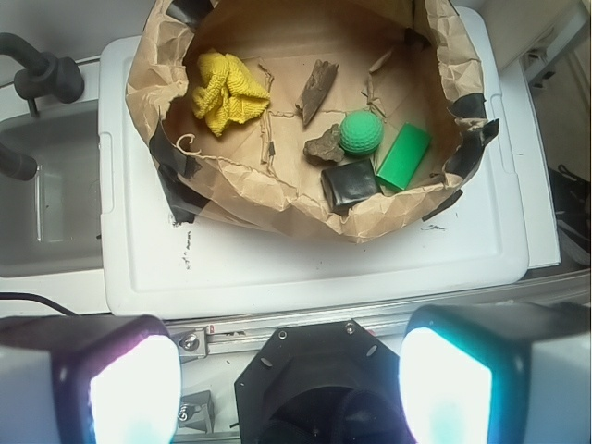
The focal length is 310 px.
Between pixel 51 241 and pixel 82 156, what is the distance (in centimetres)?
9.1

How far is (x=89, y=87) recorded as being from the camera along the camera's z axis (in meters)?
0.305

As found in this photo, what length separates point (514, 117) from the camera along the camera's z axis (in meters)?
0.293

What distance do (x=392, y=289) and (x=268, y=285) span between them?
114mm

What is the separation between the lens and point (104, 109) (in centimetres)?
29.9

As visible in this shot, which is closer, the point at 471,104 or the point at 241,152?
the point at 471,104

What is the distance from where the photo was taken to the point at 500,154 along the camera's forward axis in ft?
0.950

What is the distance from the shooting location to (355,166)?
27.1cm

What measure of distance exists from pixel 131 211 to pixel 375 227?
227 millimetres

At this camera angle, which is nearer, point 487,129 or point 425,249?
point 487,129

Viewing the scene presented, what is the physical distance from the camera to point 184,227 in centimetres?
28.7

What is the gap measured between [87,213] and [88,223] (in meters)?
0.010

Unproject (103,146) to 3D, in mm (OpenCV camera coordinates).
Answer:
(-177, -80, 296)

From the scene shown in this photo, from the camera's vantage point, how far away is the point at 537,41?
240mm

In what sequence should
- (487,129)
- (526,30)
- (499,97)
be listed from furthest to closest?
(499,97) → (526,30) → (487,129)

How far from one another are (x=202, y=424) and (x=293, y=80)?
0.332 metres

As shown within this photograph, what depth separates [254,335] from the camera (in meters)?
0.278

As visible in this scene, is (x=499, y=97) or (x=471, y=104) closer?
(x=471, y=104)

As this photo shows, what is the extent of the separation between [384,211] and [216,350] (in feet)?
0.642

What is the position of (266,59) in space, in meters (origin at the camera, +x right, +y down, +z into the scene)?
(-0.014, -0.167, 0.300)

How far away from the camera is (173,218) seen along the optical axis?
0.946 feet

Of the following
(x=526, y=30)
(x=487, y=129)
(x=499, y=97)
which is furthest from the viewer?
(x=499, y=97)

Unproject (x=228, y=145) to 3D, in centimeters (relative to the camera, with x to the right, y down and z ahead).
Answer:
(-5.1, -7.7, 29.2)
